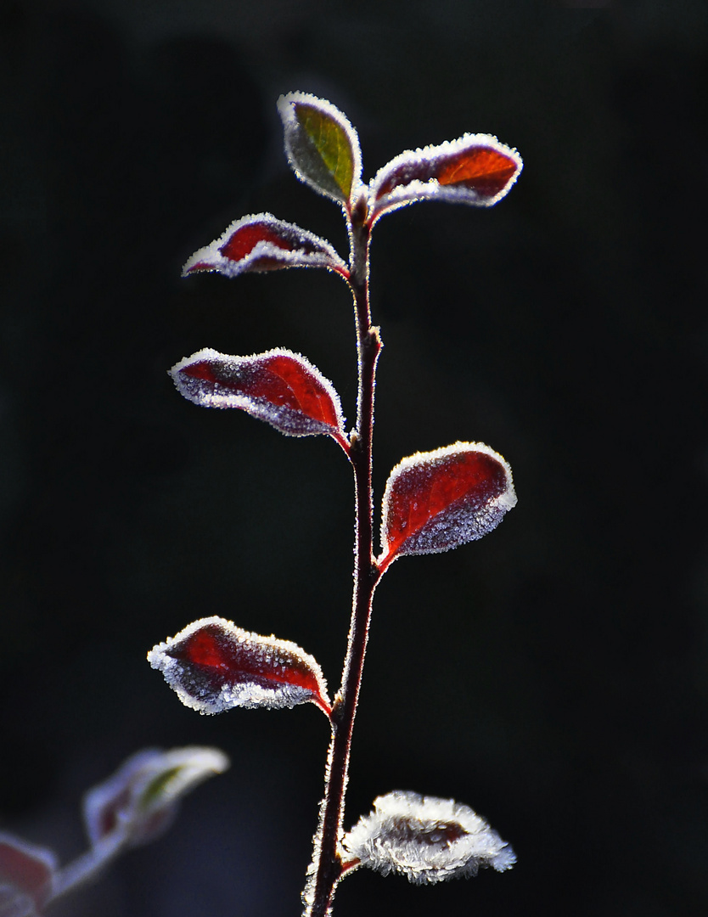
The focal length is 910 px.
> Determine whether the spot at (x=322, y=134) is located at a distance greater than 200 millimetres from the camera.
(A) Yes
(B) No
B
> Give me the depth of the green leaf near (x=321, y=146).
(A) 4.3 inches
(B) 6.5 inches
A
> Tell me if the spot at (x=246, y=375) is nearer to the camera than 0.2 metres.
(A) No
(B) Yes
B
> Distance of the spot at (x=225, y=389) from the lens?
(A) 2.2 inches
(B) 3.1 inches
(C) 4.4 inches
C
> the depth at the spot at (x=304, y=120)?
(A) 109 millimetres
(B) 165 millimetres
A
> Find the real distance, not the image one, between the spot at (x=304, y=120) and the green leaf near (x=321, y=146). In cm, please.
0.4 centimetres
